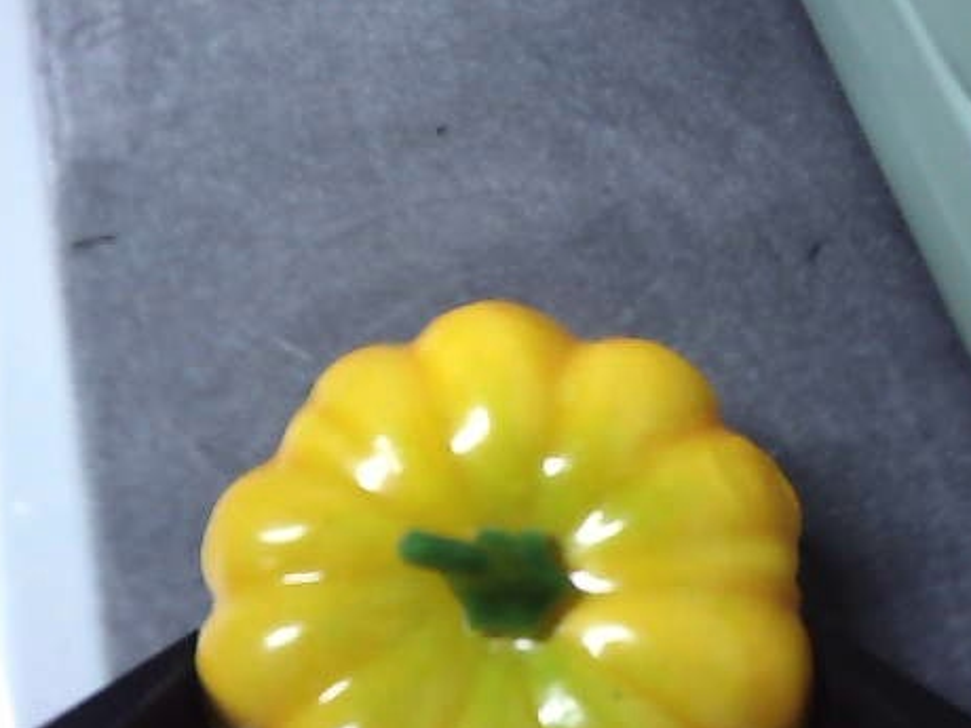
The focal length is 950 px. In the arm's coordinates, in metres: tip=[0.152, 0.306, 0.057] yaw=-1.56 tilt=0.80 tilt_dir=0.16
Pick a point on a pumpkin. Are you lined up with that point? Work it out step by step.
Pumpkin: at (509, 604)
Spot straight below the gripper: (512, 659)
Gap right in the image: about 0.003 m
Gap up in the image: about 0.002 m
Image right, in the arm's axes = (cos(yaw), sin(yaw)) = (cos(-1.56), sin(-1.56)) = (0.011, -1.000)
Image up, in the arm's axes = (-sin(yaw), cos(yaw)) = (1.000, 0.011)
Move = gap right * image right + gap up * image up = 0.003 * (0.011, -1.000) + 0.002 * (1.000, 0.011) = (0.002, -0.003) m
New position = tip + move = (0.152, 0.306) + (0.002, -0.003) = (0.154, 0.303) m
Distance to move = sqrt(0.002^2 + (-0.003)^2) = 0.004 m
Lined up (within 0.02 m)? 0.004 < 0.02, so yes
